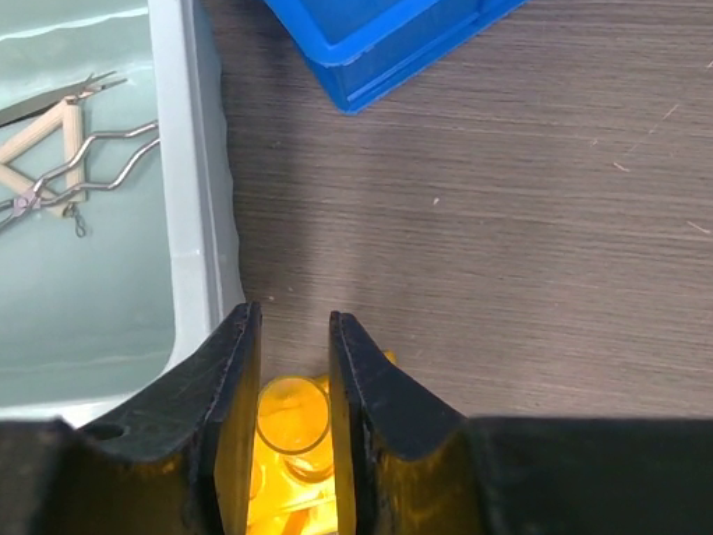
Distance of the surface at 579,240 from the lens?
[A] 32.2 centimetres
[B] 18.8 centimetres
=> A
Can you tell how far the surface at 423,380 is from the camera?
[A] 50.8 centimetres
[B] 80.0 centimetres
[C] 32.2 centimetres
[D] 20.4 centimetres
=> C
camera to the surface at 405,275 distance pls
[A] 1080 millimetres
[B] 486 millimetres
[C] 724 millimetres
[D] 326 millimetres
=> D
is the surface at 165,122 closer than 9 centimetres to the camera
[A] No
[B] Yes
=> A
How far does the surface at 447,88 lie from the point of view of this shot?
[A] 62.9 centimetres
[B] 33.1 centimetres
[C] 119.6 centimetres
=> B
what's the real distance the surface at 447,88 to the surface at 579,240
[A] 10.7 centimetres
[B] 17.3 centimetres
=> A
